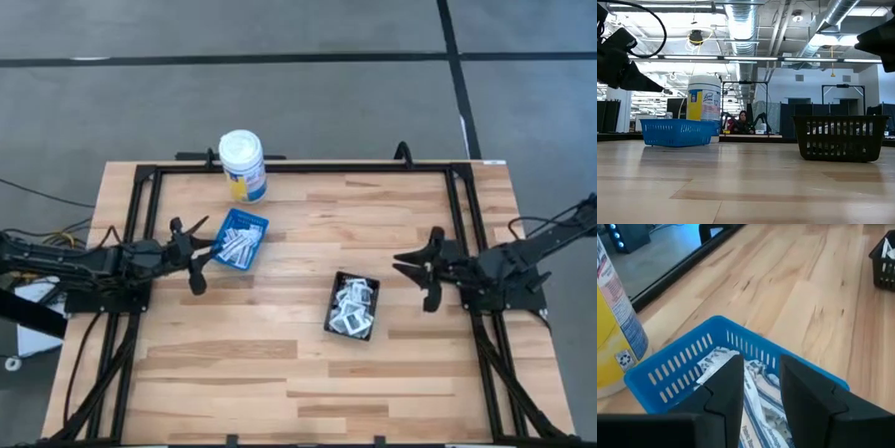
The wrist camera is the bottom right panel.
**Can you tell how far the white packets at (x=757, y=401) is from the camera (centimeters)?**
Looks like 18.3 centimeters.

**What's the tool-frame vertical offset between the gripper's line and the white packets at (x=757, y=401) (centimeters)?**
6.1 centimeters down in the tool frame.

